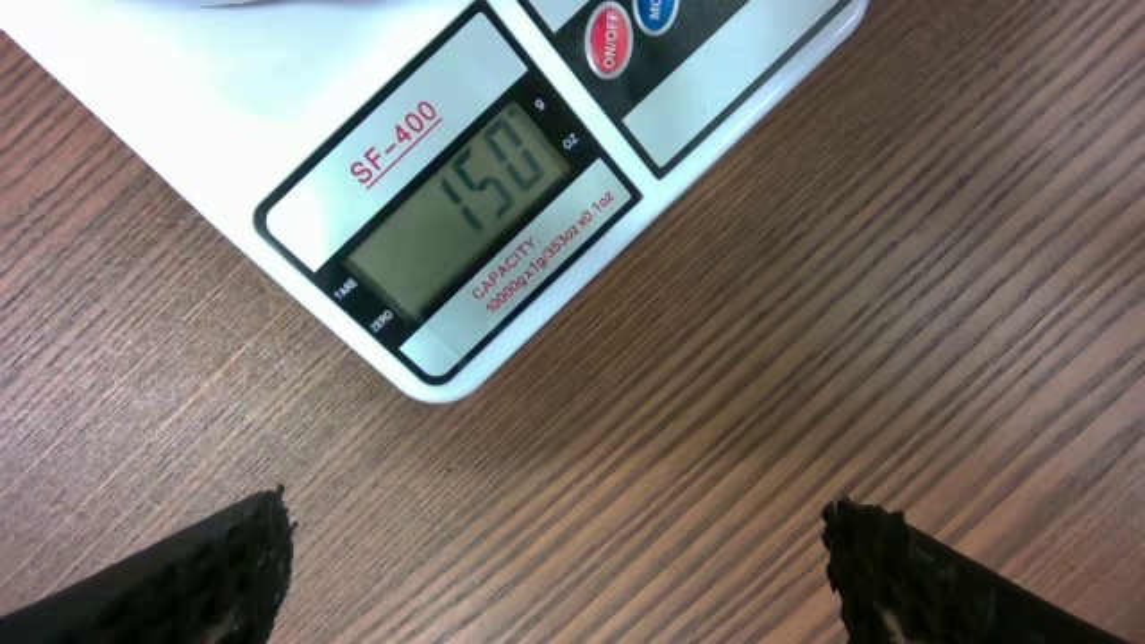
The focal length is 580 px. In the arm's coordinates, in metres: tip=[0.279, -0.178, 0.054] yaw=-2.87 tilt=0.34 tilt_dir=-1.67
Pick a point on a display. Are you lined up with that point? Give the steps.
Display: pixel (469, 201)
Where the gripper would land: (540, 409)
Error right in the image: about -0.018 m
Error up in the image: about 0.056 m
Image right, in the arm's axes = (cos(yaw), sin(yaw)) = (cos(-2.87), sin(-2.87)) = (-0.963, -0.268)
Image up, in the arm's axes = (-sin(yaw), cos(yaw)) = (0.268, -0.963)
Move = error right * image right + error up * image up = -0.018 * (-0.963, -0.268) + 0.056 * (0.268, -0.963) = (0.032, -0.049) m
Target = tip + move = (0.279, -0.178) + (0.032, -0.049) = (0.311, -0.227) m
Distance to move = sqrt(0.032^2 + (-0.049)^2) = 0.059 m
Lined up (within 0.02 m)? 0.059 >= 0.02, so no
